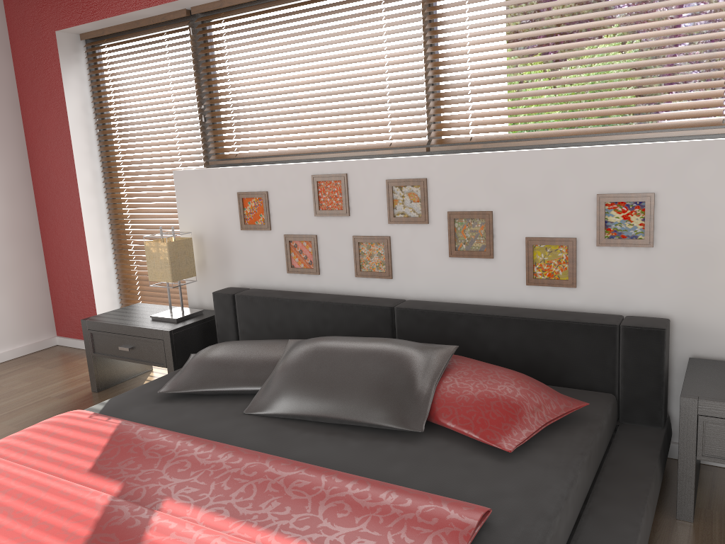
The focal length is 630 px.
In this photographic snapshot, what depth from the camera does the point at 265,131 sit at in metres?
3.56

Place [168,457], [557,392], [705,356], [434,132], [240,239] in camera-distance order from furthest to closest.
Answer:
[240,239]
[434,132]
[705,356]
[557,392]
[168,457]

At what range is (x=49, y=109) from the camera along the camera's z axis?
4119mm

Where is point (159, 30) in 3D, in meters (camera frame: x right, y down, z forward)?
(-1.20, -1.43, 3.72)

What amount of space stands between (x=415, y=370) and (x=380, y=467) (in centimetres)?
40

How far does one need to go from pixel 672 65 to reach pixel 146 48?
2.94 m

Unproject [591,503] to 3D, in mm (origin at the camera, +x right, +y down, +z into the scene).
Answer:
(669, 675, 1834)

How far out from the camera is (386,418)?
208 cm

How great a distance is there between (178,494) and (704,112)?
2298mm

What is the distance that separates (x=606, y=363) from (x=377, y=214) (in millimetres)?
1183

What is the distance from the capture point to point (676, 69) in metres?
2.42

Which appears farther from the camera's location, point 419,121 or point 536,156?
point 419,121

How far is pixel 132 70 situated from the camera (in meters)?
3.93

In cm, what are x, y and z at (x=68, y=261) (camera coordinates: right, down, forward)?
(-203, -8, 434)

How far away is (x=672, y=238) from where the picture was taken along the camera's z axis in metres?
2.29

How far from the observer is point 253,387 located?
2.47 m

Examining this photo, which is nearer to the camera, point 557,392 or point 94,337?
point 557,392

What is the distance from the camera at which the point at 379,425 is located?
6.82 feet

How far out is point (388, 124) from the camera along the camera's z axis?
3085mm

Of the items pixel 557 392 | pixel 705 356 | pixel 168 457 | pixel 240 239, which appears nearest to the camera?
pixel 168 457

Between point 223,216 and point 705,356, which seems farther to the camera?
point 223,216

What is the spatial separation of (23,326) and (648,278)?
3987 millimetres

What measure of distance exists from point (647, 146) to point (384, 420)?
136 cm
